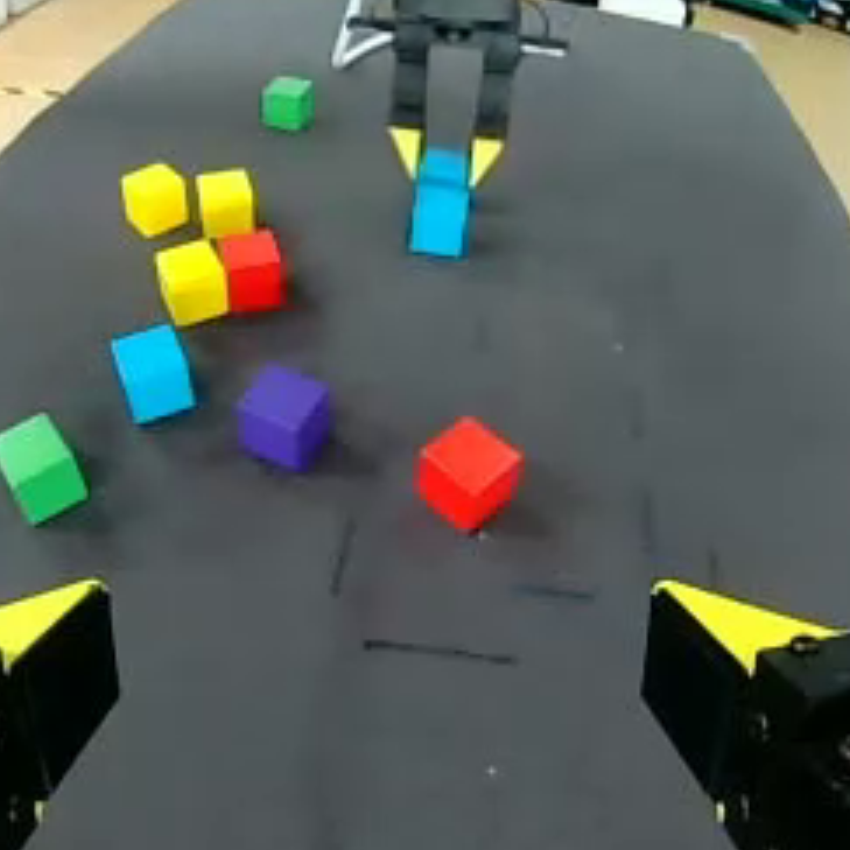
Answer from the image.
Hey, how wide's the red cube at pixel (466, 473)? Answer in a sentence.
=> I'd say 4 cm.
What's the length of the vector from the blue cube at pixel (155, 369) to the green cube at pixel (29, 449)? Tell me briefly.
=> Around 7 cm, point to point.
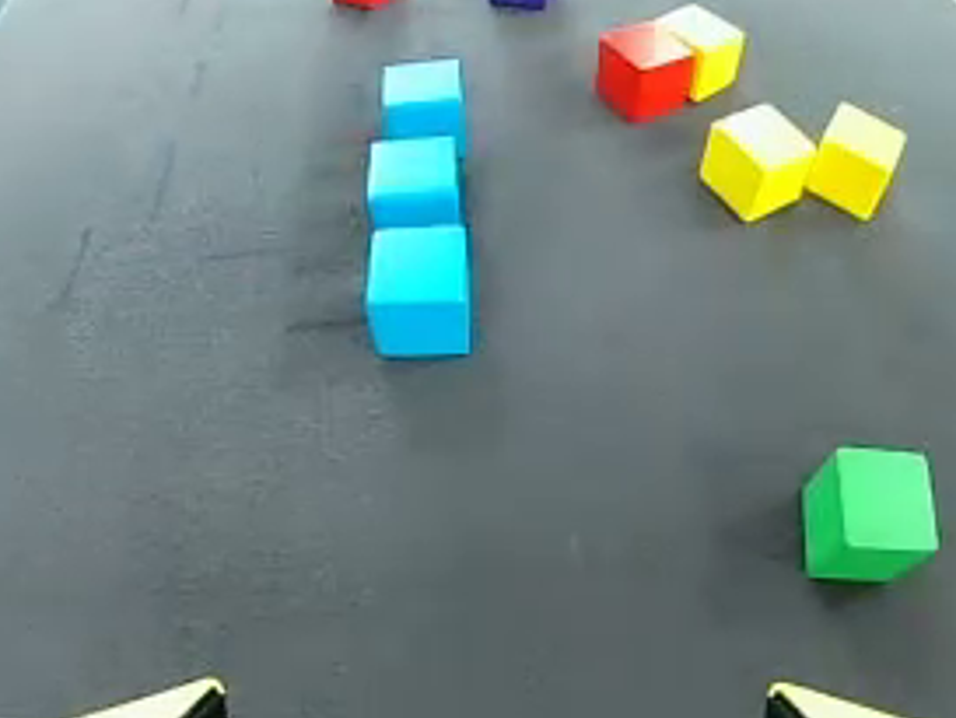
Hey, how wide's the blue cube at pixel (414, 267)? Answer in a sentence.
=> I'd say 3 cm.
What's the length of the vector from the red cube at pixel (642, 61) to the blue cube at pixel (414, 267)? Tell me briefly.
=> Around 14 cm, point to point.
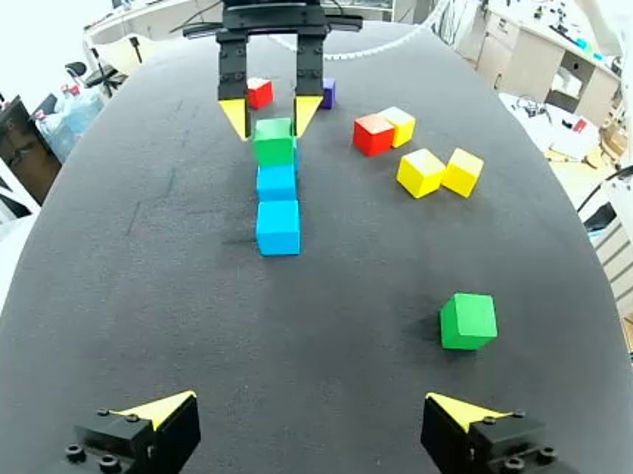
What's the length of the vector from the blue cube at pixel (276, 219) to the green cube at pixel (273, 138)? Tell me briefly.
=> Around 7 cm, point to point.
